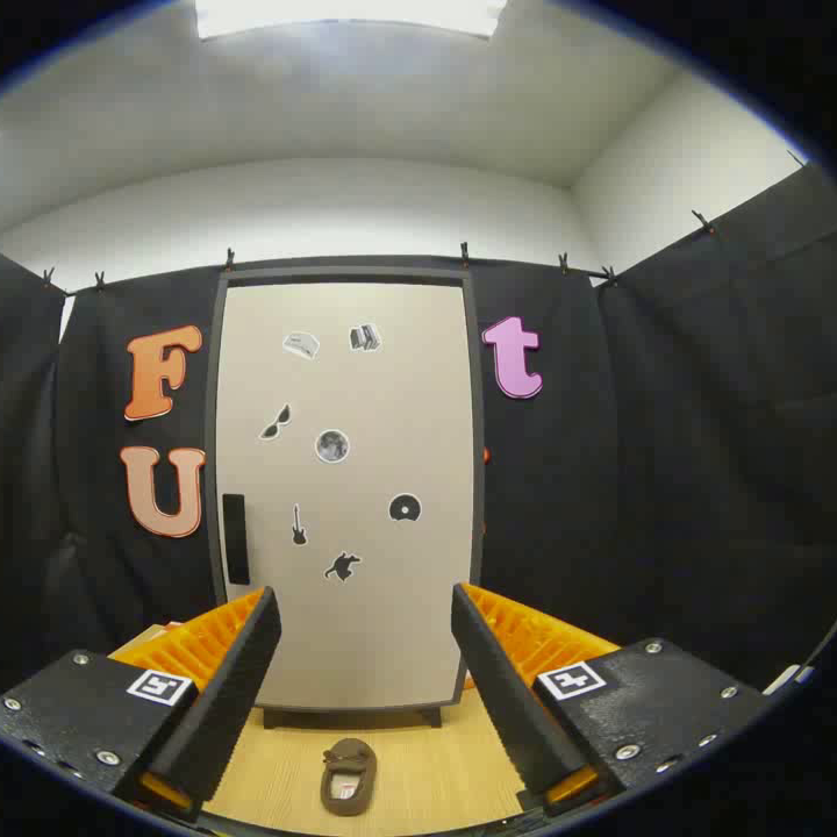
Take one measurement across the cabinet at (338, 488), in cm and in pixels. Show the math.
True span ≈ 37.1 cm
Edges: (208, 488), (480, 488)
Apparent span = 480 − 208 = 272 px
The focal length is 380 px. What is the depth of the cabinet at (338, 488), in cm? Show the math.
Depth = focal length × true span / apparent span = 380 × 37.1 / 272 = 51.8 cm
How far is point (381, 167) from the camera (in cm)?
136.0
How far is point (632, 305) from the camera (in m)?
0.910
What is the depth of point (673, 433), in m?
0.799
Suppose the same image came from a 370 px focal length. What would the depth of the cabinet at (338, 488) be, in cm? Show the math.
Depth = focal length × true span / apparent span = 370 × 37.1 / 272 = 50.5 cm
